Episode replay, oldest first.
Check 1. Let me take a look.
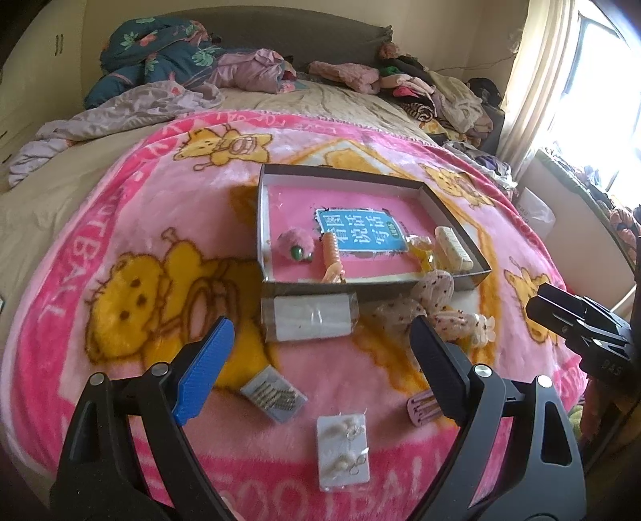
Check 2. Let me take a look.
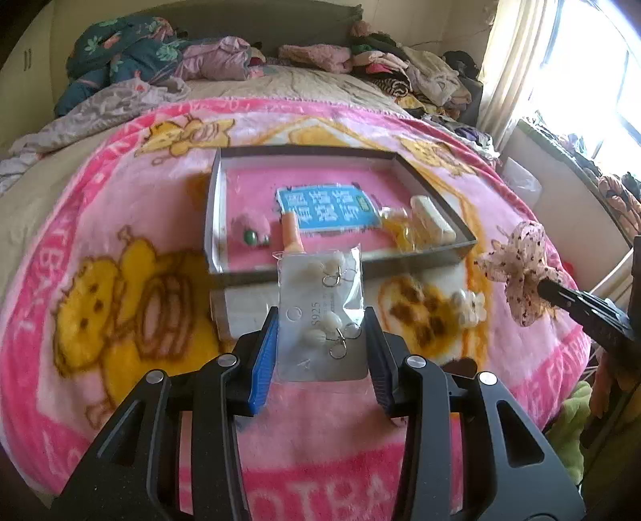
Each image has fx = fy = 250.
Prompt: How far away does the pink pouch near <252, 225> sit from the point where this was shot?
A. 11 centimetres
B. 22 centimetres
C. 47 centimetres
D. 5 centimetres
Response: B

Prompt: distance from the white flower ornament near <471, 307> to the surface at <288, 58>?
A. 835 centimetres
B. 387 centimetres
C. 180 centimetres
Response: C

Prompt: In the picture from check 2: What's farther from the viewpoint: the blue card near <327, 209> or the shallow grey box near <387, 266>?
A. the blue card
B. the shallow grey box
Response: A

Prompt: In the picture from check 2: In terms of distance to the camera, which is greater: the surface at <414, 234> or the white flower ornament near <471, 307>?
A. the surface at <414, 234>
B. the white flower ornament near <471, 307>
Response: A

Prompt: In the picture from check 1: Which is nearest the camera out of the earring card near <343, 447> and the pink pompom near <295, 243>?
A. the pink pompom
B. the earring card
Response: B

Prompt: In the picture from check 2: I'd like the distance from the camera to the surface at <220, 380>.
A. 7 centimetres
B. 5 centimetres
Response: A

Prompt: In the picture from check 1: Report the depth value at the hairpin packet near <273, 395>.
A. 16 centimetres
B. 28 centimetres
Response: A

